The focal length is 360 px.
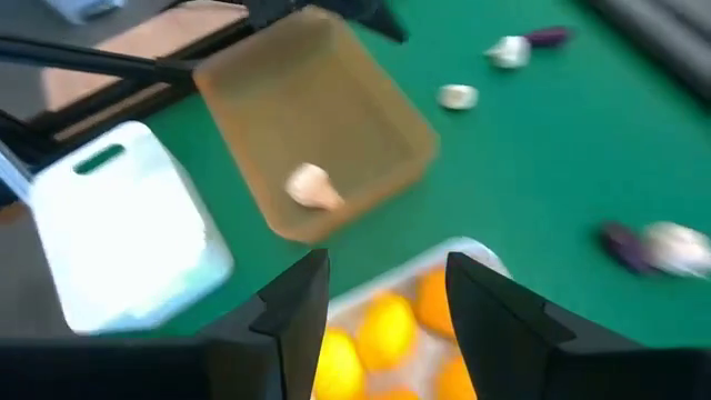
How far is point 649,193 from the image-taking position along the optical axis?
0.37m

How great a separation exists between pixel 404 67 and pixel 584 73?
0.718 ft

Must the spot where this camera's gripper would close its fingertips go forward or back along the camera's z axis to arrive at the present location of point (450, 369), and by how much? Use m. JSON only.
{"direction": "forward", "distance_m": 0.190}

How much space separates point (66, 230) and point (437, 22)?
0.51 metres

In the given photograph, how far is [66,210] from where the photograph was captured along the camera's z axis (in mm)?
374

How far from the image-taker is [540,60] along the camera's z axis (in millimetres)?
450

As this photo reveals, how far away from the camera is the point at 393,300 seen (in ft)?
1.06

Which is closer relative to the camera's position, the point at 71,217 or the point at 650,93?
the point at 71,217

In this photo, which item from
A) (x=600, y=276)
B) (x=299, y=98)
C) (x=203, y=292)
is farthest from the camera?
(x=299, y=98)

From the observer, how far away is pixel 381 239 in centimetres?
39.3

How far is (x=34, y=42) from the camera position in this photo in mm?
380

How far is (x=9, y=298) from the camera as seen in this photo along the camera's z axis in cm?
42.6

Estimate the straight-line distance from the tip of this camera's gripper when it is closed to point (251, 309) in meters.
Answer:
0.05

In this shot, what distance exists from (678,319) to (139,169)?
0.57 metres

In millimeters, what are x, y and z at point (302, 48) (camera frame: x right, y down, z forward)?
(-73, -205, 482)

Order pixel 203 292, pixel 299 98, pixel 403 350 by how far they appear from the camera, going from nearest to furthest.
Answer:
pixel 403 350, pixel 203 292, pixel 299 98

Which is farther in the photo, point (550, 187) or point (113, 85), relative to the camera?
point (113, 85)

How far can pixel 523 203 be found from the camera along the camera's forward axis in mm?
387

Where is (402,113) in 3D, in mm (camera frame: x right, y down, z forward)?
(48, -93, 384)

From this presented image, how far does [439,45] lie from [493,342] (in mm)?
475

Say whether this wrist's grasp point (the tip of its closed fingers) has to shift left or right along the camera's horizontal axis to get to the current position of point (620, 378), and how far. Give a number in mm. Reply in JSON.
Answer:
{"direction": "right", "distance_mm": 23}

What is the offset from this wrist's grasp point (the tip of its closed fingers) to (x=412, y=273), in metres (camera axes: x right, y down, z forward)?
(0.038, 0.045, 0.207)

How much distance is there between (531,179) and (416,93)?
17.3cm

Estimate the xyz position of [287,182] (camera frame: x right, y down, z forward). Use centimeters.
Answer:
(-8.3, -2.2, 42.8)

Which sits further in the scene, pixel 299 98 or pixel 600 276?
pixel 299 98

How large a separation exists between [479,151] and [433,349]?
222mm

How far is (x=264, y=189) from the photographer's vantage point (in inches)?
16.37
